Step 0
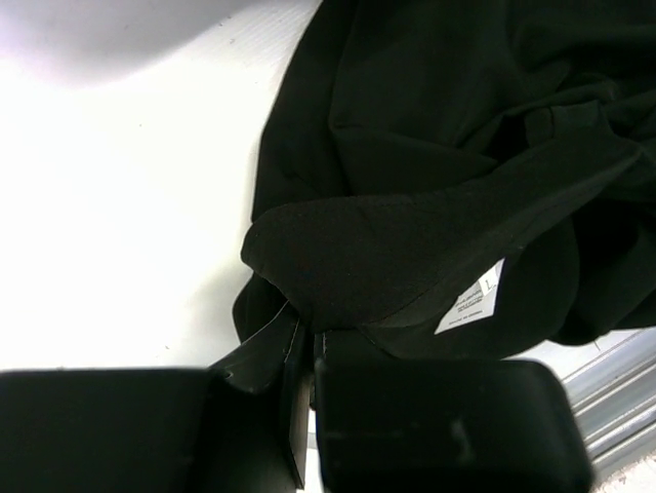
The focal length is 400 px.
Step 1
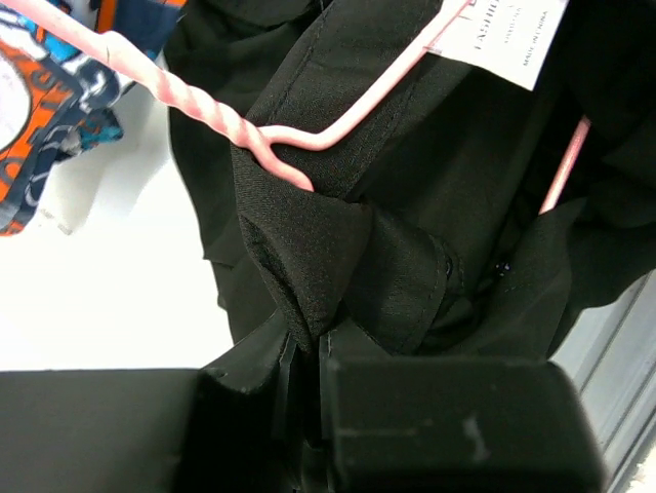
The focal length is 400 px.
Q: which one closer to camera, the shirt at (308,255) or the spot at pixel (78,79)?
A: The shirt at (308,255).
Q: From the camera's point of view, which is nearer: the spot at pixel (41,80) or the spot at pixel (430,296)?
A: The spot at pixel (430,296).
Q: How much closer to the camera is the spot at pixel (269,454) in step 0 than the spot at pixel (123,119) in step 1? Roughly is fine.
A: 30 cm.
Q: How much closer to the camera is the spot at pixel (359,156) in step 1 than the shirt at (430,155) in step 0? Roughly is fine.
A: 12 cm.
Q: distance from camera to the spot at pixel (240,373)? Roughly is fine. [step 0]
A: Roughly 7 cm.
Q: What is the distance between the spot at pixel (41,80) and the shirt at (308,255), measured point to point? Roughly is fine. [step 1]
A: Roughly 23 cm.
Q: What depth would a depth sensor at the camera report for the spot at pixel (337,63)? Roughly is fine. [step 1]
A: Roughly 12 cm.
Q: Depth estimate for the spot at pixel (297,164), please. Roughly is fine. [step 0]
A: Roughly 26 cm.
